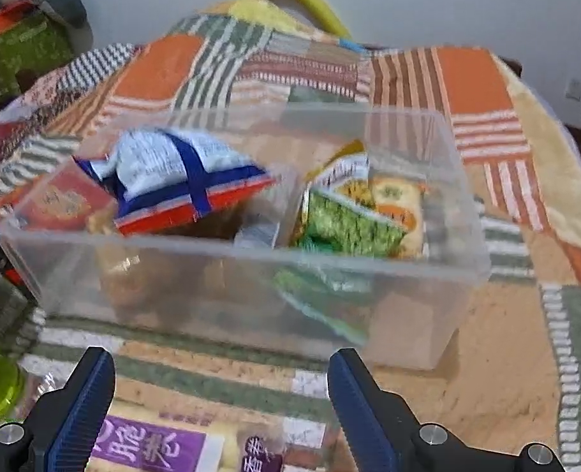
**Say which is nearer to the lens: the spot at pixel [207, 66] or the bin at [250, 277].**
bin at [250, 277]

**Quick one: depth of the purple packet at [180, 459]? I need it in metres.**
0.130

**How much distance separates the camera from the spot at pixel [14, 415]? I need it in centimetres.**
16.7

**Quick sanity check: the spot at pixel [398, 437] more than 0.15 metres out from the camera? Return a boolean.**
false

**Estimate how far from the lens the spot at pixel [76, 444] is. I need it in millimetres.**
70

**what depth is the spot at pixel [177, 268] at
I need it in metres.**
0.170

